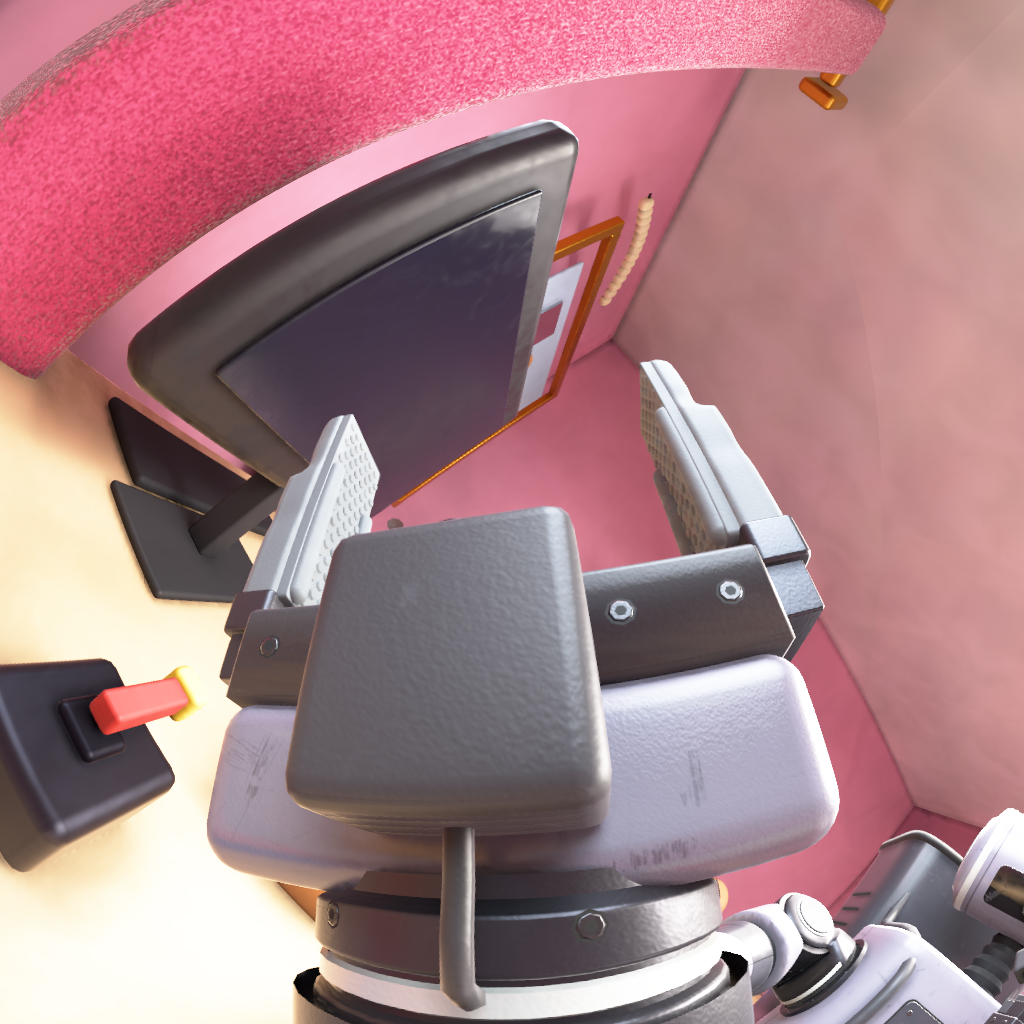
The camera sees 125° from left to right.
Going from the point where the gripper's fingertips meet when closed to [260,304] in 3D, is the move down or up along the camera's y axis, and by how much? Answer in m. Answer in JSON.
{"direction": "up", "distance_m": 0.100}

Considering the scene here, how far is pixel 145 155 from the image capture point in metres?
0.208

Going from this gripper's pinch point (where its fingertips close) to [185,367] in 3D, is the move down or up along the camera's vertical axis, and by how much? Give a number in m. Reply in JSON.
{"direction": "up", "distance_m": 0.062}

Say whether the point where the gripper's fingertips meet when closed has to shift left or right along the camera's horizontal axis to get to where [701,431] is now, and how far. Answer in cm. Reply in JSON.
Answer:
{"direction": "right", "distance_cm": 5.1}

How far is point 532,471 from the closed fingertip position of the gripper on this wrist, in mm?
2533

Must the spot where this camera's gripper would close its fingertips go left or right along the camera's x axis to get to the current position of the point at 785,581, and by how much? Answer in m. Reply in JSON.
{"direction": "right", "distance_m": 0.055}

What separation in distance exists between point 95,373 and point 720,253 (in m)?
2.179

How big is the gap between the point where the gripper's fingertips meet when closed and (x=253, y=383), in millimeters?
239

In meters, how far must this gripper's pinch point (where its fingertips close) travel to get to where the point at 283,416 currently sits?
0.281

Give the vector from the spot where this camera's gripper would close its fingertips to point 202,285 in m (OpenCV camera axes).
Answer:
(-0.194, -0.114, 0.077)

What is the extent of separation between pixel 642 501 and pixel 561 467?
519 millimetres

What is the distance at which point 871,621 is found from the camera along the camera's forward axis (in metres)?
2.168

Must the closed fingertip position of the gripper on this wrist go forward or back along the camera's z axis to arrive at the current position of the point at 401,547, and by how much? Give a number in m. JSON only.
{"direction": "back", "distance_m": 0.099}

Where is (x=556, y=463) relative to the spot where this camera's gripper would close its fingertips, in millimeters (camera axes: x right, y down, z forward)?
(261, -249, 2543)

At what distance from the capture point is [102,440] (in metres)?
0.380

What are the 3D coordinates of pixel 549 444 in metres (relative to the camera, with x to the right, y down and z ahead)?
(0.218, -0.393, 2.718)

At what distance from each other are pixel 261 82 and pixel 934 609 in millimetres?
2855

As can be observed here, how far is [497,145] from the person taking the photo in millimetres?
270

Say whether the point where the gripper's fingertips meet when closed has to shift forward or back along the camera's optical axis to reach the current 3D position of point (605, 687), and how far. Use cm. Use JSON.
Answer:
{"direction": "back", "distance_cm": 9.3}

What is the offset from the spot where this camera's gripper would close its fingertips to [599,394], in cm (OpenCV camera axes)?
(54.4, -69.4, 265.5)
